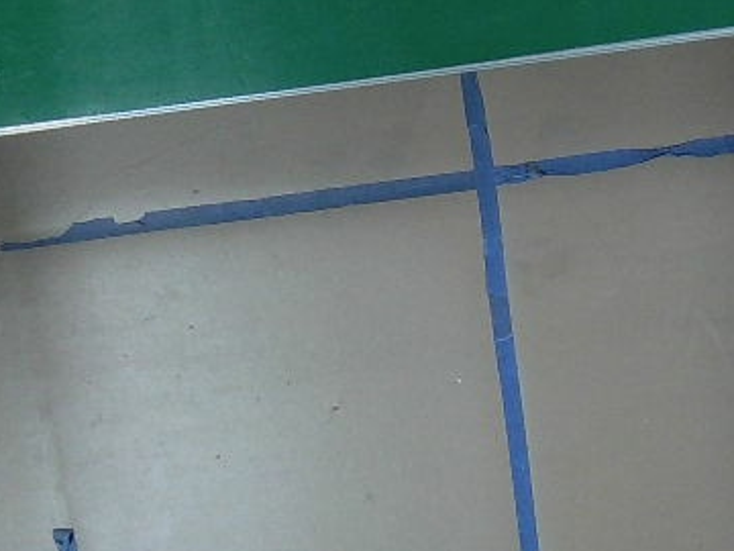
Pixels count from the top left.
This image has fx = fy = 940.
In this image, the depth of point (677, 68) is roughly 473mm.
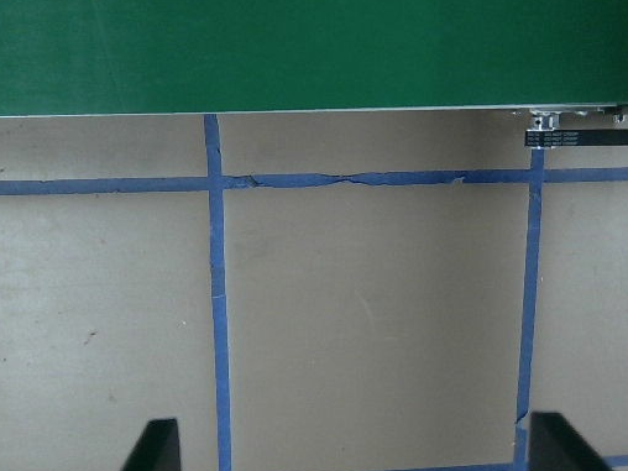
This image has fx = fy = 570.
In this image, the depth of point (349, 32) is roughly 332mm.
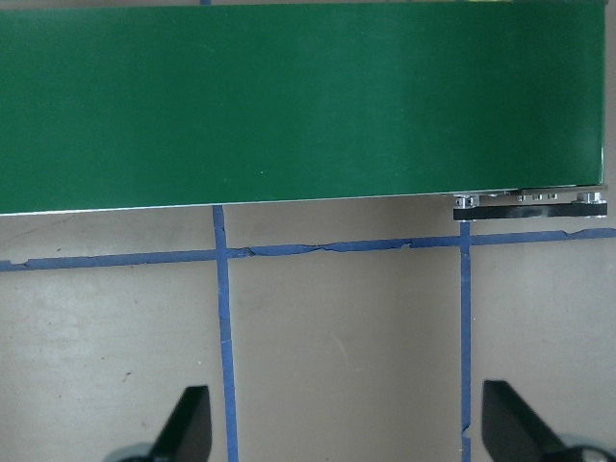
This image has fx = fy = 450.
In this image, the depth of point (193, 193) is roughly 347mm.
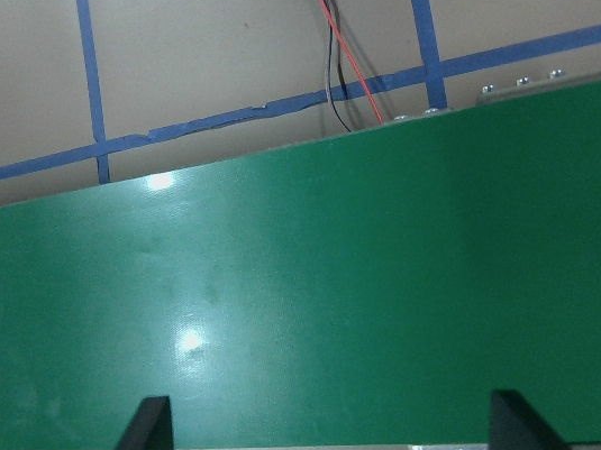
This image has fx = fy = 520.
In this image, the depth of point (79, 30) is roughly 386mm.
